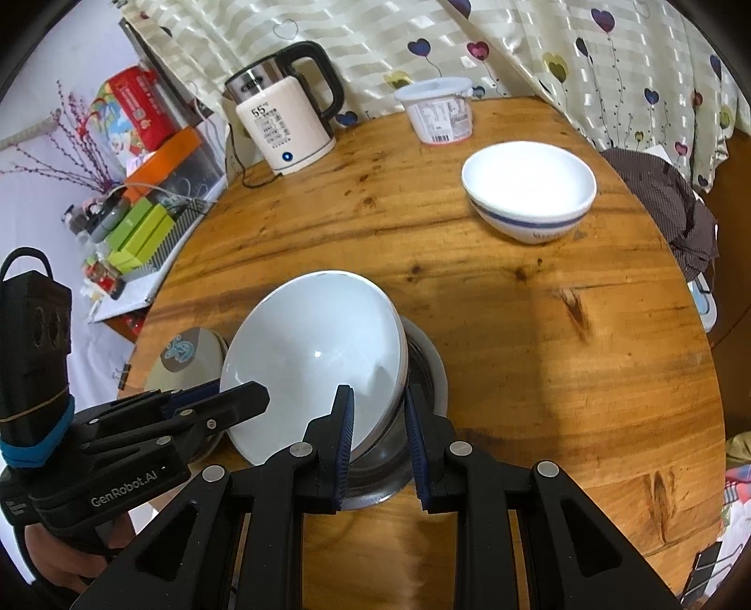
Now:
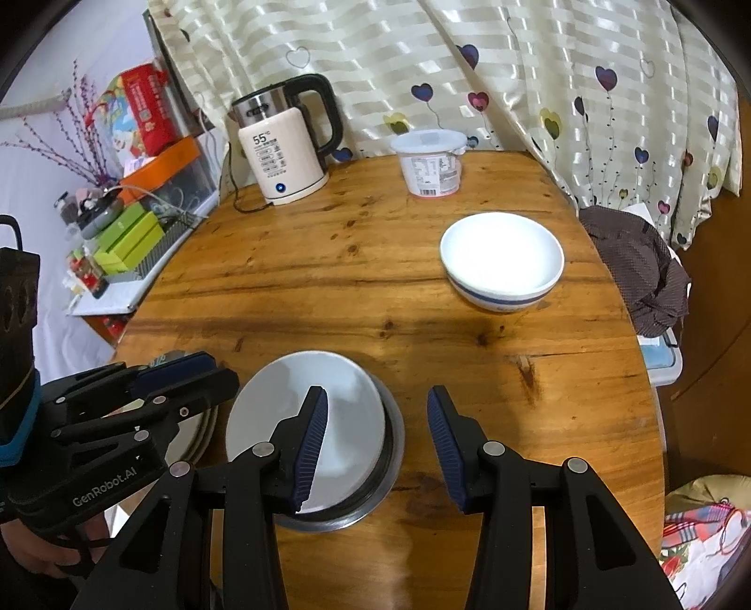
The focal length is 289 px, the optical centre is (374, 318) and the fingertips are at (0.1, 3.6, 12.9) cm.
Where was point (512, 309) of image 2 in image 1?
[549, 235]
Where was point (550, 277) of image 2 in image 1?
[584, 197]
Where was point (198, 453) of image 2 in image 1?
[212, 444]
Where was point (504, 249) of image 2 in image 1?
[531, 178]
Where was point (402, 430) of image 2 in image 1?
[444, 380]
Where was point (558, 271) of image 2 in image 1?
[592, 193]
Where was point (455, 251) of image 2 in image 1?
[479, 178]
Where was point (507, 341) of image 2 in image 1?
[547, 275]
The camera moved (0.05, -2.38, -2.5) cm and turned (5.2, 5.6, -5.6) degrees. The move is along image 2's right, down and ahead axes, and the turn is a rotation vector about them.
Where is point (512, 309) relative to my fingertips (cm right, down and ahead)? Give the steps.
Match in image 1: (549, 235)
Lens distortion: too large to triangulate
Depth ~ 21.4 cm
Right of the camera ~ 11.1 cm
Down from the camera ~ -0.7 cm
Offset = (right, down, depth) - fingertips = (11.1, -0.7, 21.4) - (0.1, 3.6, 12.9) = (11.0, -4.3, 8.5) cm
Between the fingers? no
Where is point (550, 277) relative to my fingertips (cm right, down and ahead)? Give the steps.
Match in image 1: (584, 197)
Lens distortion: too large to triangulate
Depth ~ 20.5 cm
Right of the camera ~ 14.5 cm
Down from the camera ~ -3.4 cm
Offset = (right, down, depth) - fingertips = (14.5, -3.4, 20.5) - (0.1, 3.6, 12.9) = (14.4, -7.0, 7.6) cm
Between the fingers? no
